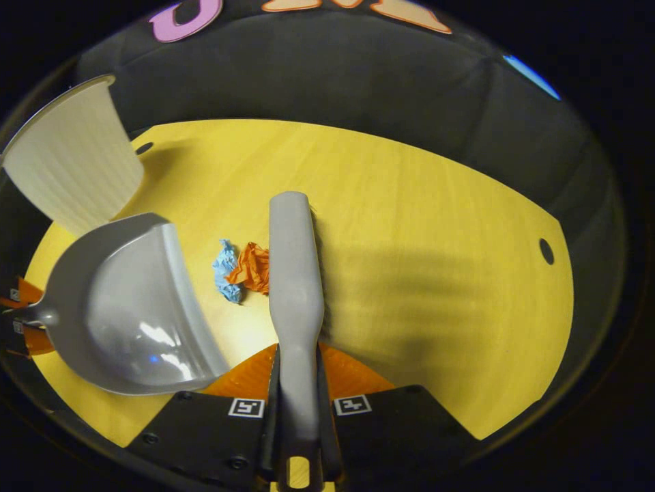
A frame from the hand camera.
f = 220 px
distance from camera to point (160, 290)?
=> 16.0 cm.
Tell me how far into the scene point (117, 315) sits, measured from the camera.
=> 13.6 cm.
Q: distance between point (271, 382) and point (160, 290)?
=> 15.4 cm.
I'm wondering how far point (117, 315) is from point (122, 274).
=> 5.4 cm.
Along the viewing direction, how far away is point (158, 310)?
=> 15.0 cm.
